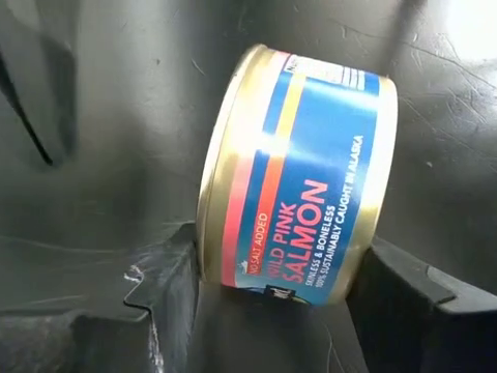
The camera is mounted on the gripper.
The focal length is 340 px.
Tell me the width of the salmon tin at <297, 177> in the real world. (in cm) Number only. 4.5
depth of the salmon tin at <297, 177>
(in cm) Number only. 8.1
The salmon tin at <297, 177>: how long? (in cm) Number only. 6.6
